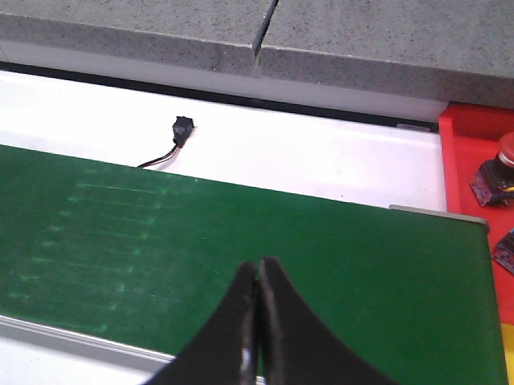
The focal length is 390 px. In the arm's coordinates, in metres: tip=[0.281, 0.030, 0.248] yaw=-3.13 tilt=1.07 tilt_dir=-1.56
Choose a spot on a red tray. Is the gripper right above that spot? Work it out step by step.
Red tray: at (471, 128)
Going straight down, the gripper lands: below the picture
Error right in the picture ≈ 0.241 m
Error up in the picture ≈ 0.289 m
Picture right, in the arm's axes = (cos(yaw), sin(yaw)) = (cos(-3.13), sin(-3.13)) = (-1.000, -0.012)
Picture up, in the arm's axes = (-sin(yaw), cos(yaw)) = (0.012, -1.000)
Move = error right × picture right + error up × picture up = 0.241 × (-1.000, -0.012) + 0.289 × (0.012, -1.000) = (-0.238, -0.292) m
Goal = tip + move = (0.281, 0.030) + (-0.238, -0.292) = (0.043, -0.262) m
Distance to move = √((-0.238)² + (-0.292)²) = 0.377 m
Lined up (within 0.02 m)? 0.377 ≥ 0.02, so no
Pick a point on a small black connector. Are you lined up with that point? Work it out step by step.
Small black connector: at (182, 127)
Going straight down, the gripper lands: below the picture
Error right in the picture ≈ -0.090 m
Error up in the picture ≈ 0.305 m
Picture right, in the arm's axes = (cos(yaw), sin(yaw)) = (cos(-3.13), sin(-3.13)) = (-1.000, -0.012)
Picture up, in the arm's axes = (-sin(yaw), cos(yaw)) = (0.012, -1.000)
Move = error right × picture right + error up × picture up = -0.090 × (-1.000, -0.012) + 0.305 × (0.012, -1.000) = (0.094, -0.304) m
Goal = tip + move = (0.281, 0.030) + (0.094, -0.304) = (0.375, -0.274) m
Distance to move = √(0.094² + (-0.304)²) = 0.318 m
Lined up (within 0.02 m)? 0.318 ≥ 0.02, so no
